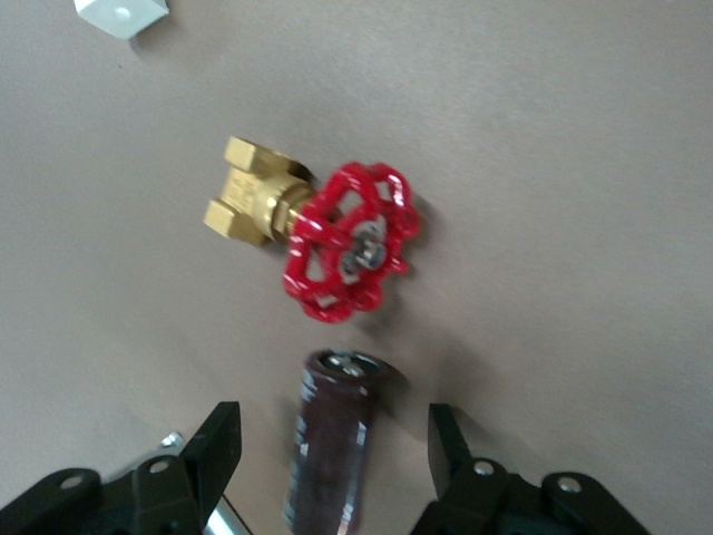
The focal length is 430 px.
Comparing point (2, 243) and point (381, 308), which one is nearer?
point (381, 308)

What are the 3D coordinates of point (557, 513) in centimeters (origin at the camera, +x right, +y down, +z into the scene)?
(4.4, 5.4, 9.6)

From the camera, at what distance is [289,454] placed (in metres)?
0.180

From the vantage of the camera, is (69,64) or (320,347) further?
(69,64)

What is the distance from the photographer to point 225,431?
0.461ft

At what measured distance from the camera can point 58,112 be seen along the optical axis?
0.208 metres

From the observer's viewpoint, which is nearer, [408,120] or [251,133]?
[408,120]

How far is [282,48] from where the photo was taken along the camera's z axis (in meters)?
0.165

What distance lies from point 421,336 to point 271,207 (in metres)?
0.069

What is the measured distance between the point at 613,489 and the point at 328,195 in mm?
131

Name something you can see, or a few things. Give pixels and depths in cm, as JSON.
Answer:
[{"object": "capacitor", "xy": [333, 440], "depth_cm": 13.7}, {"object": "red valve", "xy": [351, 240], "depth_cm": 11.7}, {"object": "tabletop", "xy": [579, 167], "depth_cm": 13.5}]

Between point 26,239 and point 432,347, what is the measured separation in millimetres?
216

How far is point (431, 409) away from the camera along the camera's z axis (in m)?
0.149

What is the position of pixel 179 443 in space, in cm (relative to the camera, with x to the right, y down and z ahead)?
(-8.3, 7.9, 19.8)

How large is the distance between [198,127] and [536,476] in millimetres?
187

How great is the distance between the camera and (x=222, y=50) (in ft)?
0.572

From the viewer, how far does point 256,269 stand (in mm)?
177

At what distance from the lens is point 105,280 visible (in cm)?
20.7
